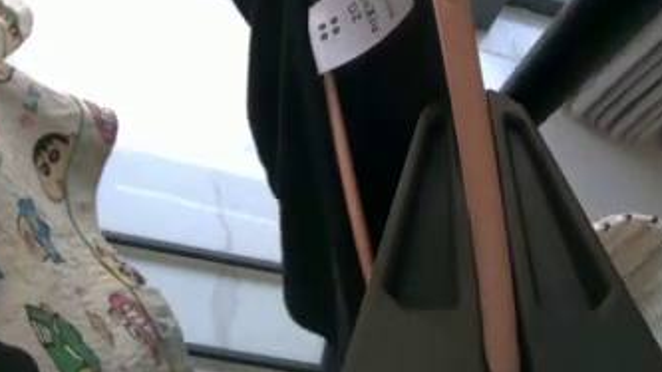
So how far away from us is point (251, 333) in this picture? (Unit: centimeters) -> About 116.1 centimeters from the camera.
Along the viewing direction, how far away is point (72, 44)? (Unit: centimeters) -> I'd estimate 119.1 centimeters.
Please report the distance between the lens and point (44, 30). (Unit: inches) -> 46.8 inches or so.
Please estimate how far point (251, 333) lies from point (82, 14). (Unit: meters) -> Roughly 0.639 meters.
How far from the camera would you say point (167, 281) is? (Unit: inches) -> 45.3 inches from the camera.
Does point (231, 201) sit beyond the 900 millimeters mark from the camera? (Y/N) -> Y
